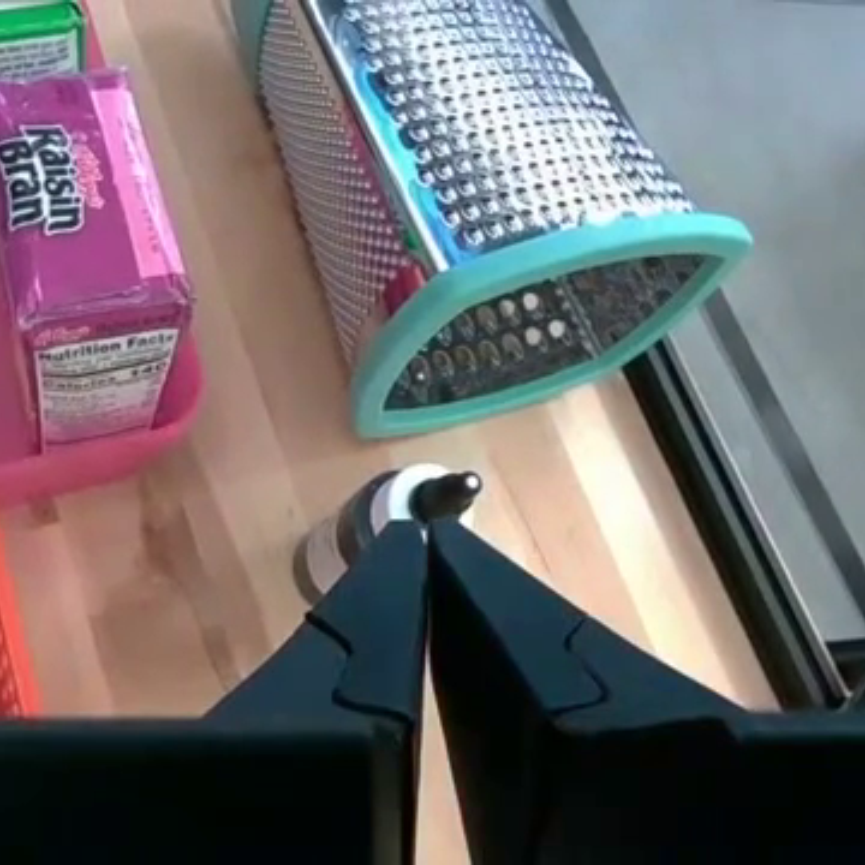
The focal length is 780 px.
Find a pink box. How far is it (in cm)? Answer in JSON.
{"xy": [90, 265], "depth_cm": 18.3}
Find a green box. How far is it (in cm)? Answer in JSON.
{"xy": [10, 39], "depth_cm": 20.3}
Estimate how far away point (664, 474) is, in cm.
37.9
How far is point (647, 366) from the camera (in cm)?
38.1
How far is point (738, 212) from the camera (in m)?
1.842
